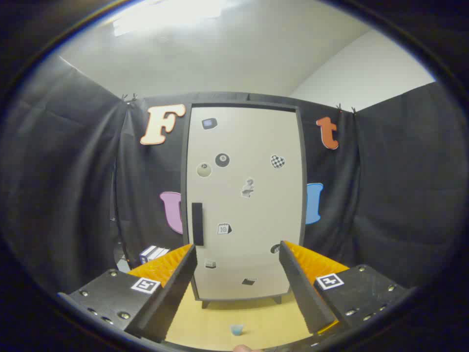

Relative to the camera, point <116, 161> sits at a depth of 86.2 centimetres.
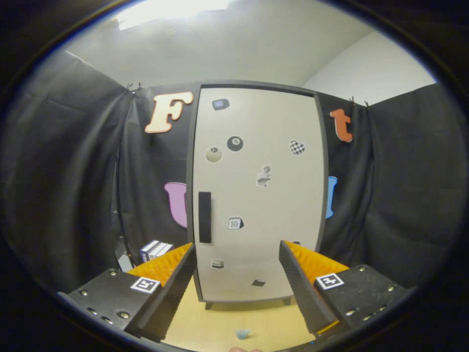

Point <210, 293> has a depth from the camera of 39.8 centimetres.
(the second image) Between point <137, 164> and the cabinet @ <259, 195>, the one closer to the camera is the cabinet @ <259, 195>.
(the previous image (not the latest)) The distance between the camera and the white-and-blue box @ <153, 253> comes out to 61.3 centimetres.
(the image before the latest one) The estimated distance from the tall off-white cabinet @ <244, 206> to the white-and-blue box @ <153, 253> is 55.6 centimetres.
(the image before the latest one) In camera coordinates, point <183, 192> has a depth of 45.1 centimetres.
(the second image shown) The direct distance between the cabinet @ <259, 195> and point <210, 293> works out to 42.9 centimetres.
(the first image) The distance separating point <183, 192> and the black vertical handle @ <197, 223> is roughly 11.2 centimetres.
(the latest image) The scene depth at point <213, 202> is 39.4 centimetres.
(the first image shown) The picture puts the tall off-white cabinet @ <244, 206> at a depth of 45.5 centimetres.
